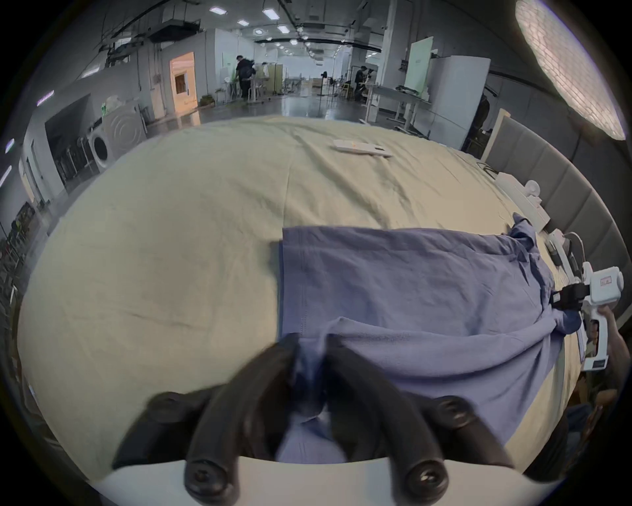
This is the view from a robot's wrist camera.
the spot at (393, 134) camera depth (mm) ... 605
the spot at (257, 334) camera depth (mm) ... 141
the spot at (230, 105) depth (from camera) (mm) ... 3687
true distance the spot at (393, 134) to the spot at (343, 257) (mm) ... 693
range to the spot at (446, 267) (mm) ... 198
